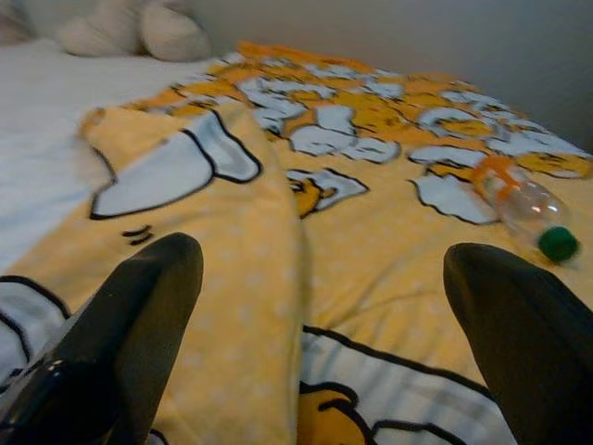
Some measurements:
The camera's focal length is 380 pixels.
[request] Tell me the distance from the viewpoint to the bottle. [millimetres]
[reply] Roughly 376 millimeters from the viewpoint.
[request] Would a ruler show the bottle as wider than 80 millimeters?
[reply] no
